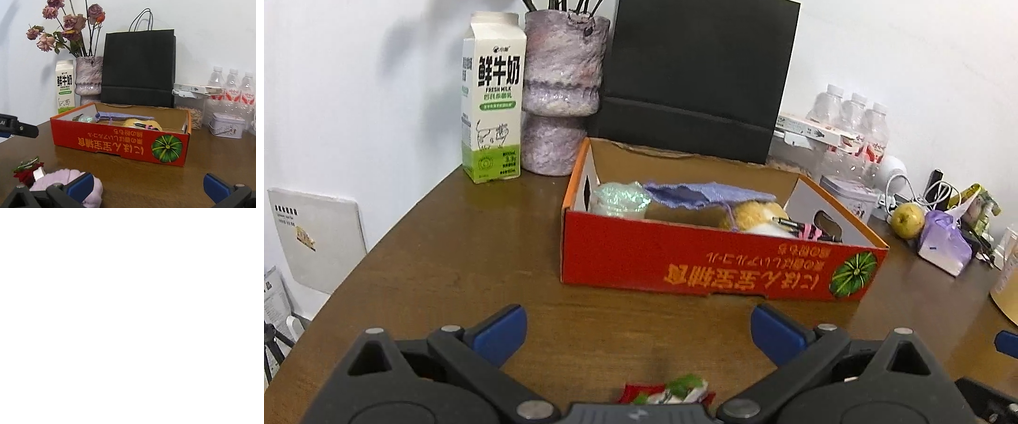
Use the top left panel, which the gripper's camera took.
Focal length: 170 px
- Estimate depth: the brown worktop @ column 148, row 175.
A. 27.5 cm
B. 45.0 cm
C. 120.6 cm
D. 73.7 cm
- A.
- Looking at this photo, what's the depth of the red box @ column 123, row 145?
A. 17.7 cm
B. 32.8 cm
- B.
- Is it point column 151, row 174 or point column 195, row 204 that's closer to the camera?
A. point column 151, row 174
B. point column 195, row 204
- B.
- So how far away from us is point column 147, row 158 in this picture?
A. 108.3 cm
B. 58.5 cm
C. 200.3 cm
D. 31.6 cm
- D.
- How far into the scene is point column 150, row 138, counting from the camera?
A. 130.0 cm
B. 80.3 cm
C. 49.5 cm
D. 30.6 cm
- D.
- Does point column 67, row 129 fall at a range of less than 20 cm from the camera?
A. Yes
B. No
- B.
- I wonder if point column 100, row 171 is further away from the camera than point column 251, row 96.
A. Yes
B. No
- B.
